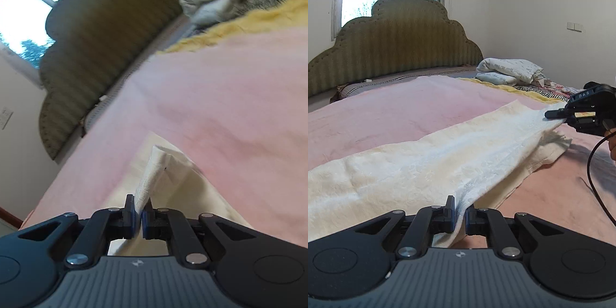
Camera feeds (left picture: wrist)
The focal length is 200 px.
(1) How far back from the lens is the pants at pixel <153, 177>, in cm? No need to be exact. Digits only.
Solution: 11
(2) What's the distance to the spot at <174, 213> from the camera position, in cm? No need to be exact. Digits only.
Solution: 9
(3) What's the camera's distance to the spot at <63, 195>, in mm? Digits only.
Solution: 502
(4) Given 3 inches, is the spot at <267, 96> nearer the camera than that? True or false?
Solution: False.
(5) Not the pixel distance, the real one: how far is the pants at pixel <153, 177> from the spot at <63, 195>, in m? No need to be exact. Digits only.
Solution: 0.47
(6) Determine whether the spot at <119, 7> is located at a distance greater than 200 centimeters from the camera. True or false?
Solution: False.
